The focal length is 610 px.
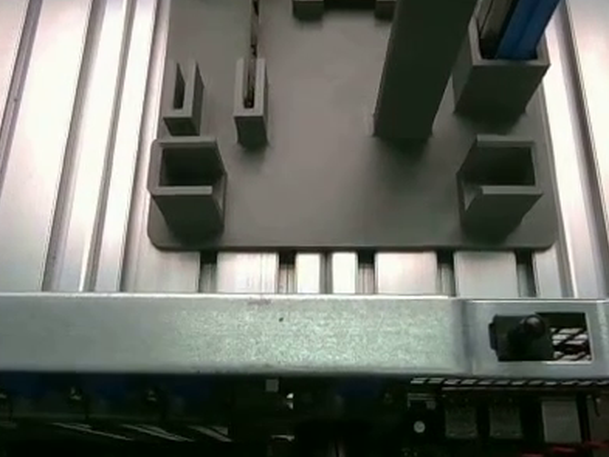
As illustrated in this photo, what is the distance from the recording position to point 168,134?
0.324m

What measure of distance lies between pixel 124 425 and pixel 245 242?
0.148 m

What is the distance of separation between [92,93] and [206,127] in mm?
74

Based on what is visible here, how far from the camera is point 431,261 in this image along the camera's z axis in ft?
1.016

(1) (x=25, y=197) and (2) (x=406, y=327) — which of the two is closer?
(2) (x=406, y=327)

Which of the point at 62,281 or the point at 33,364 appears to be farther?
the point at 62,281

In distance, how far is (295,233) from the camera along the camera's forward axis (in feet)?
1.025

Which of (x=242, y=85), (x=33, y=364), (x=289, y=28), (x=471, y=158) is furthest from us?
(x=289, y=28)

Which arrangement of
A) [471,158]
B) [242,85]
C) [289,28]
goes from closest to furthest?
[471,158], [242,85], [289,28]

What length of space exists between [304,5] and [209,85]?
0.074 metres

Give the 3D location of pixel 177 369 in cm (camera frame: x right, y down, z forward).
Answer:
(-2.5, 2.8, 12.0)

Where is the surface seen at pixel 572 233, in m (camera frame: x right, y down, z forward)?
(0.138, 0.002, 0.314)

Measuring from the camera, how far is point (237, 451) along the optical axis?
0.255m

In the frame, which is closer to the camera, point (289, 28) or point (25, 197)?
point (25, 197)

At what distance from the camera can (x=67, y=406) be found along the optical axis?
0.157 m

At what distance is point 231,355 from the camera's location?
0.396ft

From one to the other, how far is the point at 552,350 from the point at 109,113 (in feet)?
0.954

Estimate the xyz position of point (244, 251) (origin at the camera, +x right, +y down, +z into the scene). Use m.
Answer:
(-0.031, 0.012, 0.314)

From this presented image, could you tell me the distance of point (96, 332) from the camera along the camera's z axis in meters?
0.123

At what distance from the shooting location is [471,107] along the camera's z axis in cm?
33.3

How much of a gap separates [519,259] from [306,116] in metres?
0.137

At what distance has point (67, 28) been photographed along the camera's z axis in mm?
370

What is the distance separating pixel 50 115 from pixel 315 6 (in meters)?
0.165
